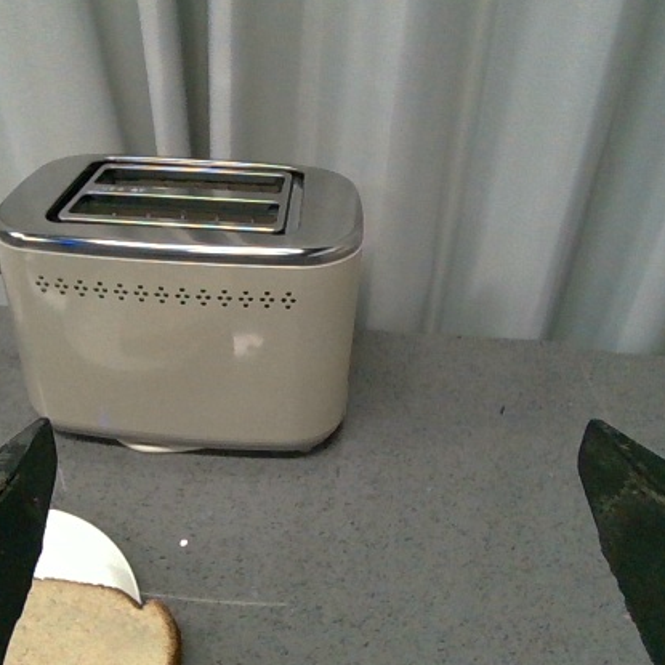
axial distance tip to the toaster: 11 inches
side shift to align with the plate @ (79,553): left by 5 inches
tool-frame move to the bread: left by 4 inches, down by 10 inches, forward by 5 inches
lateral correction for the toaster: left
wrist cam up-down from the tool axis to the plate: down by 11 inches
